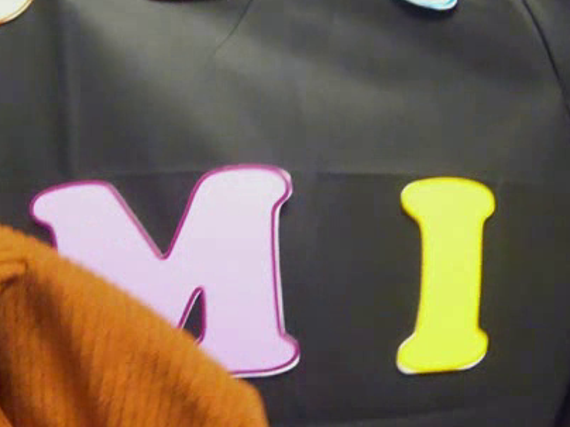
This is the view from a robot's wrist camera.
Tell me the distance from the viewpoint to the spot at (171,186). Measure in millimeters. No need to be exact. 553 millimeters
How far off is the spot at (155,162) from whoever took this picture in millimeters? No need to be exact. 555 millimeters
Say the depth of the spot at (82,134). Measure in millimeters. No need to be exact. 548 millimeters
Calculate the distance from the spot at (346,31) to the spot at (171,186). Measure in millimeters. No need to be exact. 384 millimeters
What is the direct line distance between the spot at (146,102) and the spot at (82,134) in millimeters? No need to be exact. 100 millimeters
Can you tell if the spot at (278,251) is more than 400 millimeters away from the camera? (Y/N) Y
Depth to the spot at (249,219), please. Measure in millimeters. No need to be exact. 556 millimeters
